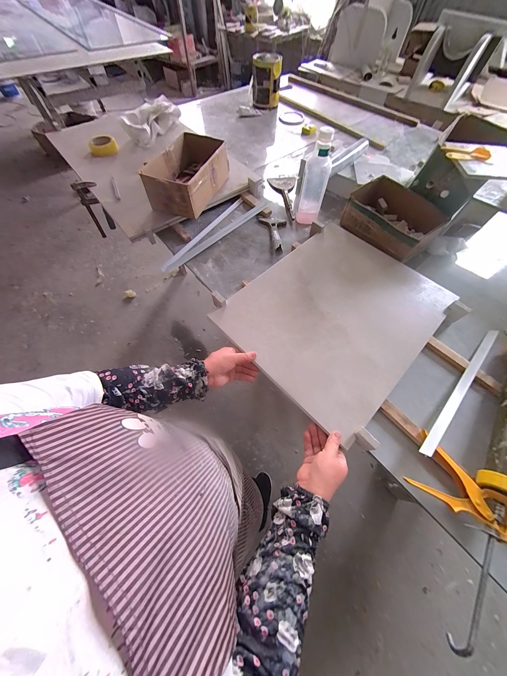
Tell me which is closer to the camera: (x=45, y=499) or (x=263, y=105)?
(x=45, y=499)

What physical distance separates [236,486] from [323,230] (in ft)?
2.404

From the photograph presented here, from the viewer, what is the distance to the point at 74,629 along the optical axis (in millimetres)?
141

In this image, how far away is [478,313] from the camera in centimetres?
61.2

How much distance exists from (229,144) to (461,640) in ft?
7.429

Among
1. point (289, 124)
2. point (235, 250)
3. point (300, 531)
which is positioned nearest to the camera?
point (300, 531)

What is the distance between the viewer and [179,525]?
0.714ft

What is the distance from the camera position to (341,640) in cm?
91.6

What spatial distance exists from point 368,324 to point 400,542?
3.620 ft

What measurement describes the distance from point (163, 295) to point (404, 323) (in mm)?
1515

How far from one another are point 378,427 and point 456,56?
8.223ft

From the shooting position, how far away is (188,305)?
62.52 inches

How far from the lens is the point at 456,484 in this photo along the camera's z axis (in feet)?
1.315

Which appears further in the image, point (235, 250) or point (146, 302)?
point (146, 302)

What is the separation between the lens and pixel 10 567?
14.5 centimetres

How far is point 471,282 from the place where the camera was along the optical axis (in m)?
0.673

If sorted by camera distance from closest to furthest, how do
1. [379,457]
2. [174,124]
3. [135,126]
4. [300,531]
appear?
[300,531] → [379,457] → [135,126] → [174,124]

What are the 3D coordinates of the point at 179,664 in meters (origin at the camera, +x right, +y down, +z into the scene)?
(-0.053, 0.236, 0.159)

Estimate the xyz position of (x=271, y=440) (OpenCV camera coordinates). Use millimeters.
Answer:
(104, 582, 1253)

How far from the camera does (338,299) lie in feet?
1.940

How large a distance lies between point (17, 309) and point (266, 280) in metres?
1.914

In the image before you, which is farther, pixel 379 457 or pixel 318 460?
pixel 379 457

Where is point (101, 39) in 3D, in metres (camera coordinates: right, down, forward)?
(-1.067, -2.092, 1.544)
